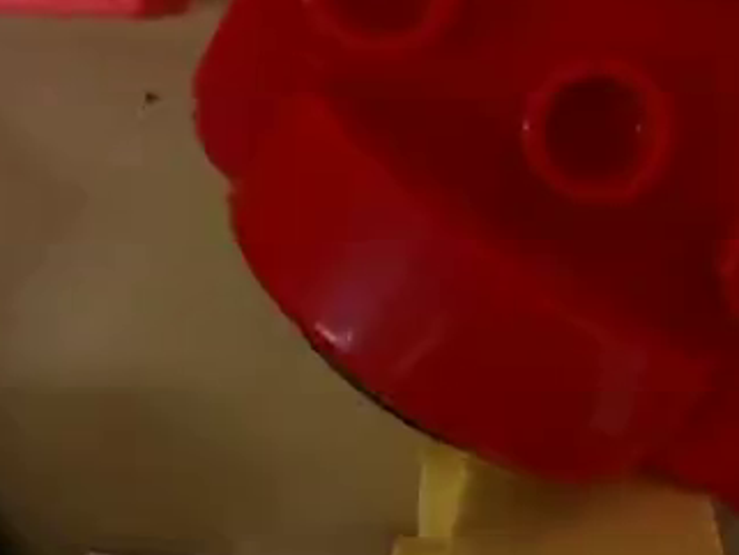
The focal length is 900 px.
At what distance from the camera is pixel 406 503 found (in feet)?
0.304

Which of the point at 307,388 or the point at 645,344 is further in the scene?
the point at 307,388

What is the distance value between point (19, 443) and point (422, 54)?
0.068 meters

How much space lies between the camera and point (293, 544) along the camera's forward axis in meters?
0.097

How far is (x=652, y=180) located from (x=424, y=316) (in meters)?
0.015

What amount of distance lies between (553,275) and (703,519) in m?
0.025

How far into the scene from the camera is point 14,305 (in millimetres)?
94

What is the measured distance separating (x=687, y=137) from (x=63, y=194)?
0.199ft

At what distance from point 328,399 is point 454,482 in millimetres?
19

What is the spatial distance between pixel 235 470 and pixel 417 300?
52 millimetres

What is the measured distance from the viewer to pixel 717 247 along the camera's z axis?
0.051m

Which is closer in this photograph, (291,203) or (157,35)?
(291,203)

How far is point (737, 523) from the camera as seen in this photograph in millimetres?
85

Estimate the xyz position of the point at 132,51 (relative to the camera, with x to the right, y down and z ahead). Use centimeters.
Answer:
(-2.0, -2.0, 8.5)

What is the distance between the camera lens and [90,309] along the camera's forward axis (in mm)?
93

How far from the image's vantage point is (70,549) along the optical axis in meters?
0.101

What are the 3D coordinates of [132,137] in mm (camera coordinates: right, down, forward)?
(-21, -13, 87)

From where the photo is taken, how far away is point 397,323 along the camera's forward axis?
5.1 centimetres

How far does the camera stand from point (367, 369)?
2.07 inches

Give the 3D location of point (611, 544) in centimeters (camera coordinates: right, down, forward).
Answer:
(1.6, 1.8, 5.9)

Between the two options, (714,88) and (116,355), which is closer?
(714,88)
